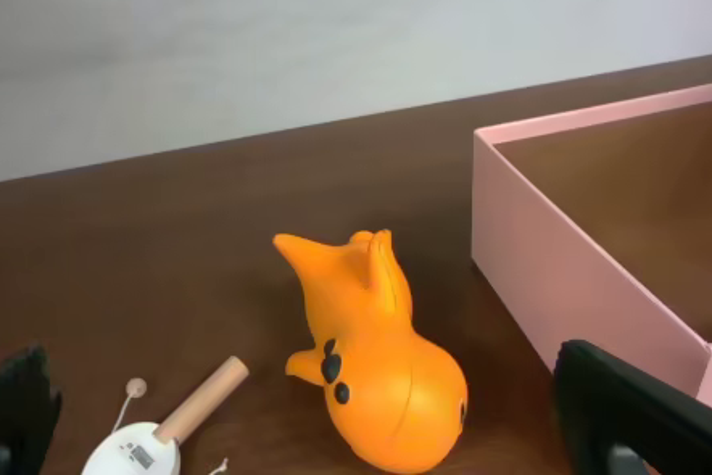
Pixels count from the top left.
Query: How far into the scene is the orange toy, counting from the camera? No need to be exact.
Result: The orange toy sits about 22 cm away.
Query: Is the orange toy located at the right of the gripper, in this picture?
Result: yes
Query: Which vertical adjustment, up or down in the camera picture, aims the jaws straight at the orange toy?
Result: Move down in the image.
